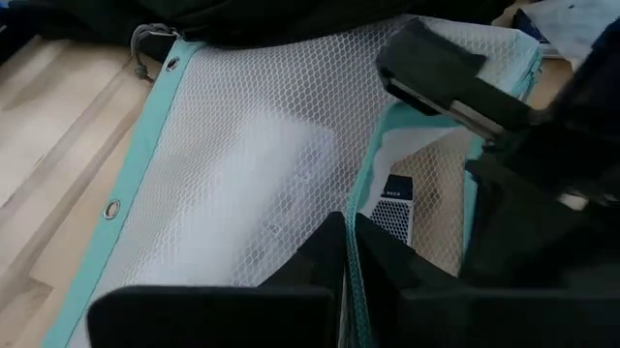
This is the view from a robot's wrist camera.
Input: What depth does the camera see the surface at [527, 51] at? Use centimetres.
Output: 16.2cm.
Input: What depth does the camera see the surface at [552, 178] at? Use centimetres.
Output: 11.2cm.
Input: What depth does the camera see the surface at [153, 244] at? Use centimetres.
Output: 16.6cm.
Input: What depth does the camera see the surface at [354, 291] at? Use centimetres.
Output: 8.6cm.
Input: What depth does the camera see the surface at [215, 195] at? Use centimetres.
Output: 16.5cm.
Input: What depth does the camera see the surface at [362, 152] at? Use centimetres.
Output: 16.3cm.
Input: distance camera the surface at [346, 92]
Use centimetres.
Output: I'd estimate 17.0cm.
